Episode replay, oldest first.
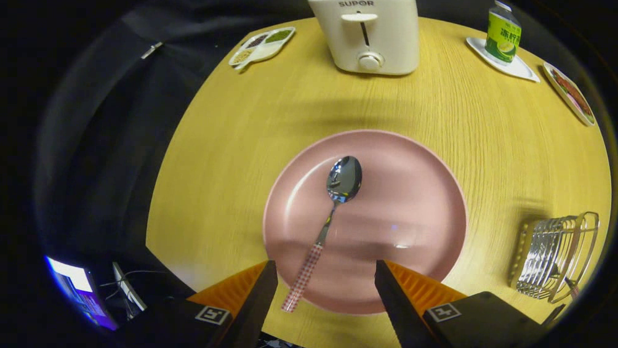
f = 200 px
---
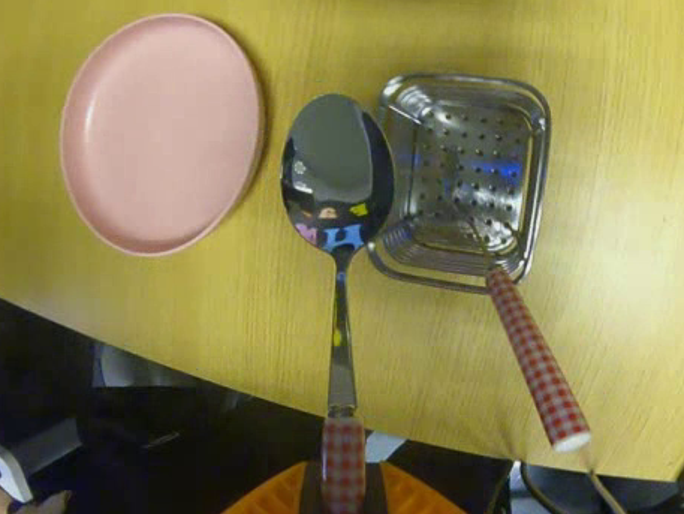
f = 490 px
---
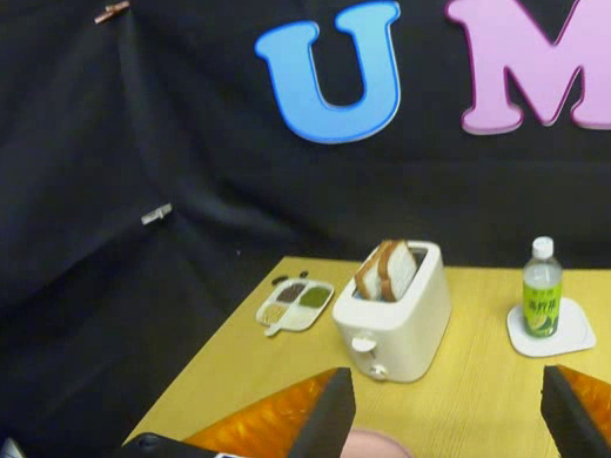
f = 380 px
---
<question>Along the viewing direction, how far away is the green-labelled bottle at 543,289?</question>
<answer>about 0.471 metres</answer>
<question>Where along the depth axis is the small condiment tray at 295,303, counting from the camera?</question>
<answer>about 0.869 metres</answer>
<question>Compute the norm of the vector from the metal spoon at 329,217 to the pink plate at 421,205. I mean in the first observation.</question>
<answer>about 0.094 metres</answer>
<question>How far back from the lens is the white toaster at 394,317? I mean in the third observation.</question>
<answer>about 0.513 metres</answer>
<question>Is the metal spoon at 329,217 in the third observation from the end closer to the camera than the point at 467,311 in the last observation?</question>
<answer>yes</answer>
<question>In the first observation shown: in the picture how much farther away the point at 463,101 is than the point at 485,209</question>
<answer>about 0.048 metres</answer>
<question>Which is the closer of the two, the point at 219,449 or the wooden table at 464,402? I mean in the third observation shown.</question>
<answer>the point at 219,449</answer>
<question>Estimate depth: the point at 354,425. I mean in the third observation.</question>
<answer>about 0.525 metres</answer>
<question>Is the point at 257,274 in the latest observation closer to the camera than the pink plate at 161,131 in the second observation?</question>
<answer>no</answer>
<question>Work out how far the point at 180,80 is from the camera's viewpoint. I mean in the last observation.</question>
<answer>about 1.005 metres</answer>
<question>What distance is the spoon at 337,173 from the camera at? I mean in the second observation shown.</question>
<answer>about 0.158 metres</answer>
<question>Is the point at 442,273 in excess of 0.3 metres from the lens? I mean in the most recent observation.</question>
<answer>yes</answer>
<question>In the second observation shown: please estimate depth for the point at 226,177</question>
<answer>about 0.343 metres</answer>
